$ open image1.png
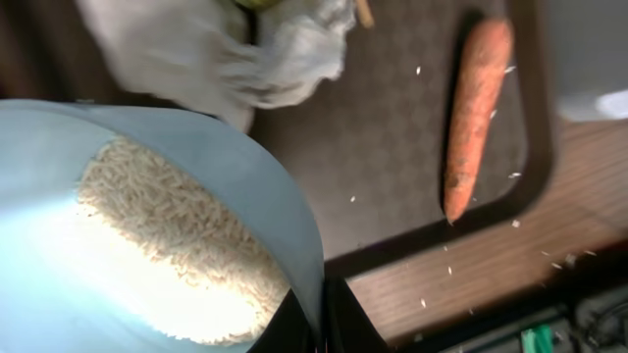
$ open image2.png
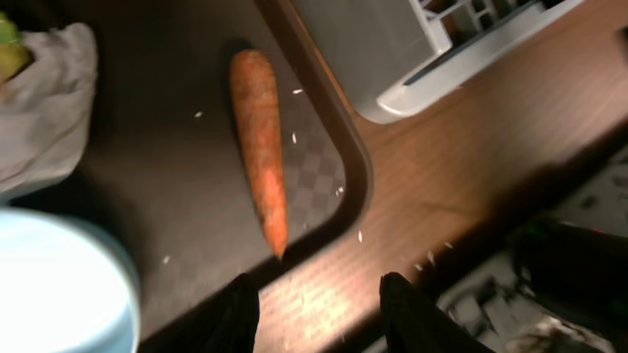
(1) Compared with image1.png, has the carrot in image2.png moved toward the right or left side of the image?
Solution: Left
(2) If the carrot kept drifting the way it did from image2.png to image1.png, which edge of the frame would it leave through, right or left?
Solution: Right
